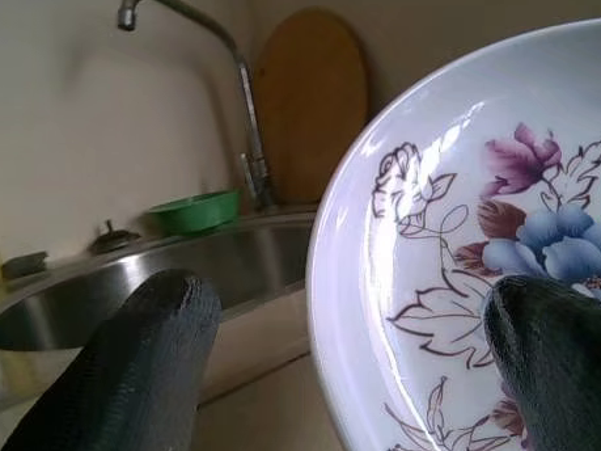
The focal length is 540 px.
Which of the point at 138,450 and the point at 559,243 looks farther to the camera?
the point at 559,243

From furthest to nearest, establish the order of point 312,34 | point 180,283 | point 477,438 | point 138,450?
point 312,34 > point 477,438 > point 180,283 > point 138,450

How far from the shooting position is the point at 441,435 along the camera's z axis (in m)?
0.137

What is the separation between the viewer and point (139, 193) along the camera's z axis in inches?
34.54

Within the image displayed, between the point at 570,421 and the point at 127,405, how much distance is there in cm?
6.0

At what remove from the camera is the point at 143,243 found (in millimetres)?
826

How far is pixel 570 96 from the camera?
188 mm

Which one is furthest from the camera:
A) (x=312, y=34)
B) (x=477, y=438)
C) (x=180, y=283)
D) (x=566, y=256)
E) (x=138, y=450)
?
(x=312, y=34)

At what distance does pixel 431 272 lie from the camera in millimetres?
173

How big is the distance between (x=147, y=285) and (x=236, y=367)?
0.236 metres

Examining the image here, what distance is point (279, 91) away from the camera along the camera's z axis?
0.830 meters

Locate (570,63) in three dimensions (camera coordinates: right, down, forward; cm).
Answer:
(9.6, -5.8, 18.6)

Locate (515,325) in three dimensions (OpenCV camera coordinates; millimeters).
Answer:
(37, 17, 91)

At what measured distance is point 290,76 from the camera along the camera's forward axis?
2.708 ft

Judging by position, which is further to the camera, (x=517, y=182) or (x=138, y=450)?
(x=517, y=182)

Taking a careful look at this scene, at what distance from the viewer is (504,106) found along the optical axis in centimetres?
19.1

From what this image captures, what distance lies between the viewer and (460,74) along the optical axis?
18.8 cm

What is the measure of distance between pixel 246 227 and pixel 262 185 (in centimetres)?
8.7

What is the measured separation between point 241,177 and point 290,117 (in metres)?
0.127

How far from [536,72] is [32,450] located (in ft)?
0.627

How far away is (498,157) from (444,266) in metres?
0.046

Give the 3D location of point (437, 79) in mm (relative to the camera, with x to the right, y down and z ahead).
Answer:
(48, -51, 187)
